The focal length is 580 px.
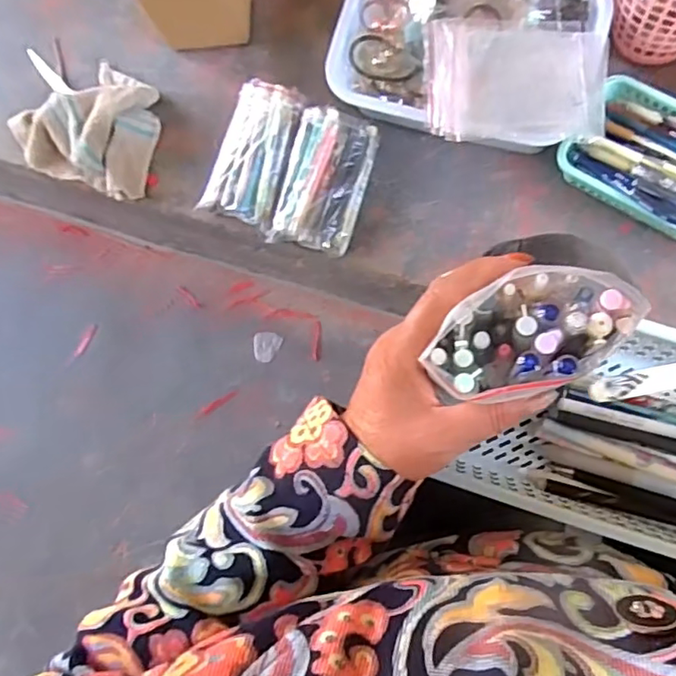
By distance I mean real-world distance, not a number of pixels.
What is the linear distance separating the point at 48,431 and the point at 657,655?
90.2cm

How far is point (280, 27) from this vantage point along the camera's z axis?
0.804 meters

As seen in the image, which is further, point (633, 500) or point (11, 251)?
point (11, 251)

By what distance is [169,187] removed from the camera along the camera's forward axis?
775 mm

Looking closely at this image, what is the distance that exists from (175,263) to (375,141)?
394 millimetres

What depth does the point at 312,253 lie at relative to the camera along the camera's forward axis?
0.737 meters

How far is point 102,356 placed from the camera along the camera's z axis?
93.6 centimetres

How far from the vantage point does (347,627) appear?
0.686ft

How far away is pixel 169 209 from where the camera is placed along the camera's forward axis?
0.770 meters

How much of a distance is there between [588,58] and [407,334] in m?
0.520

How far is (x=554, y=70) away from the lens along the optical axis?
623mm

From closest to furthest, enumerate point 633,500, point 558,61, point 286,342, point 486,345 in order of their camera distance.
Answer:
point 486,345 < point 633,500 < point 558,61 < point 286,342

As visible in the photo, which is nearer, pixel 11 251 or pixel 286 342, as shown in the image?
pixel 286 342

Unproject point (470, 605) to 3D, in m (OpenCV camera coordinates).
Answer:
(0.052, 0.105, 0.217)

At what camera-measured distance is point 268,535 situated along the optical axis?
11.48 inches

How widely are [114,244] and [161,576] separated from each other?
2.521 feet

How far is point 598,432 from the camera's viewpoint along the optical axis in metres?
0.358

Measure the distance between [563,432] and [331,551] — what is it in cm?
17.0

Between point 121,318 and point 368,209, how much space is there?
0.460 meters

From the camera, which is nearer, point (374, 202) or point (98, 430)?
point (374, 202)

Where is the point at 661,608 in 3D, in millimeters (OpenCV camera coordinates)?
(124, 103, 204)

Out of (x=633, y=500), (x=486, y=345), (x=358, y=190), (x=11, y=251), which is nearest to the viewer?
(x=486, y=345)

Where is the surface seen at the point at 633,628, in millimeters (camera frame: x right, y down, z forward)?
(111, 109, 200)
